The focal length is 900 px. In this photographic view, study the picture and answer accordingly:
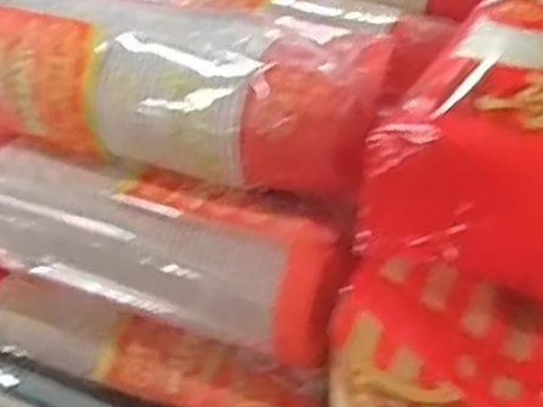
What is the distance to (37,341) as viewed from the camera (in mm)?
799

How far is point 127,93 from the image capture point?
2.299ft

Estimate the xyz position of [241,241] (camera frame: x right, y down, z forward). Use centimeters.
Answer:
(-2.3, 2.9, 68.9)

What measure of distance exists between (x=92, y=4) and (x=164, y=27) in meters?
0.091

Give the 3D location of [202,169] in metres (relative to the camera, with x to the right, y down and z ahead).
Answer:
(-0.052, -0.026, 0.683)

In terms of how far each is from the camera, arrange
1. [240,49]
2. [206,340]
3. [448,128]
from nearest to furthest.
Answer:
1. [448,128]
2. [240,49]
3. [206,340]

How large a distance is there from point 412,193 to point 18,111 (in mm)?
366

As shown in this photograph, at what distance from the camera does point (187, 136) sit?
2.220 feet

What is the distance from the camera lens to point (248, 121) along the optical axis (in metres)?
0.652

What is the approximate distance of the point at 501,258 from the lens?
588mm

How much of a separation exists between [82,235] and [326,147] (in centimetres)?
23.4

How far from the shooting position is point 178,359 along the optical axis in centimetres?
74.9

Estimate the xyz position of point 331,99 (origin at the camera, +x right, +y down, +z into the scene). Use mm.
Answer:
(43, -75, 637)

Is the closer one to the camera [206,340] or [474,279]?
[474,279]

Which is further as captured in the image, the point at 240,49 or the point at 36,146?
the point at 36,146

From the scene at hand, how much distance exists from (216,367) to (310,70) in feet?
0.853

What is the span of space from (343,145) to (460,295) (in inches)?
5.41

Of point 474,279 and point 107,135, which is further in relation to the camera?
point 107,135

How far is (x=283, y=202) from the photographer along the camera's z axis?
68.8 centimetres

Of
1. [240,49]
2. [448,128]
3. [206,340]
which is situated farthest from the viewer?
[206,340]

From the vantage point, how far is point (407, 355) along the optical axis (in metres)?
0.557

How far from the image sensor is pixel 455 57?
620mm
